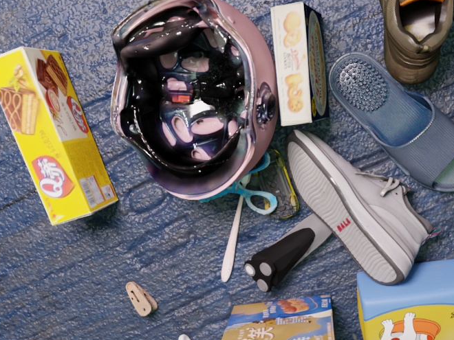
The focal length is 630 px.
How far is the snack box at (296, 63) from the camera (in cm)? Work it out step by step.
Edges: (294, 2), (305, 123)
True span across the line of sight ≈ 15.9 cm
Apparent span = √((305 - 294)² + (123 - 2)²) = 121 px
Depth = focal length × true span / apparent span = 630 × 15.9 / 121 = 82.8 cm
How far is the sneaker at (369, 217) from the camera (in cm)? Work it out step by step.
Edges: (292, 130), (411, 267)
True span across the line of sight ≈ 25.9 cm
Apparent span = √((411 - 292)² + (267 - 130)²) = 181 px
Depth = focal length × true span / apparent span = 630 × 25.9 / 181 = 90.1 cm
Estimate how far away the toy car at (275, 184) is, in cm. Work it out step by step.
Edges: (268, 149), (292, 216)
True span across the line of sight ≈ 10.5 cm
Apparent span = √((292 - 268)² + (216 - 149)²) = 71 px
Depth = focal length × true span / apparent span = 630 × 10.5 / 71 = 93.2 cm
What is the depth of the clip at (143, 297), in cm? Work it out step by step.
Edges: (129, 282), (150, 313)
True span across the line of sight ≈ 5.9 cm
Apparent span = √((150 - 129)² + (313 - 282)²) = 37 px
Depth = focal length × true span / apparent span = 630 × 5.9 / 37 = 100.5 cm
